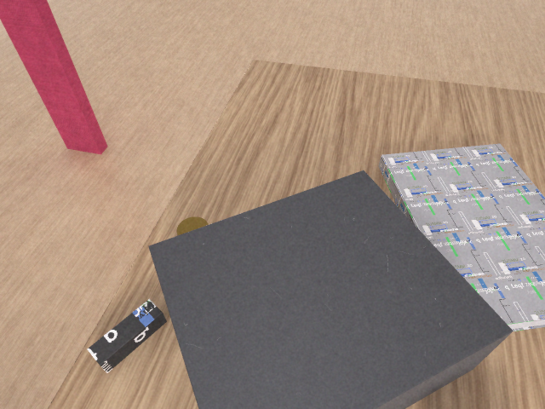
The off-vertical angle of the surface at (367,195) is 90°.
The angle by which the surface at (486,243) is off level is 0°.
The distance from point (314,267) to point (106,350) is 0.189 m.
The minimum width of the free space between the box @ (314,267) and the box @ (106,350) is 0.009 m.
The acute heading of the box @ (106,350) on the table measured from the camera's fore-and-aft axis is 43°.
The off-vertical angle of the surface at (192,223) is 90°.
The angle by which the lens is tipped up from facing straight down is 42°.
